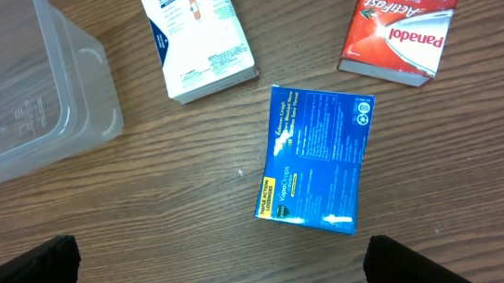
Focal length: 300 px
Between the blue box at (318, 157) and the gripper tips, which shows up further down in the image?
The gripper tips.
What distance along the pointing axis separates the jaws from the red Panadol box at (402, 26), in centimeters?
Approximately 18 centimeters.
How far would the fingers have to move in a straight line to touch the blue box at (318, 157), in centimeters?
Approximately 17 centimeters.
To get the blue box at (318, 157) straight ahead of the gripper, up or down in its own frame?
Down.
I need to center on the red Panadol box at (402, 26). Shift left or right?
Right.
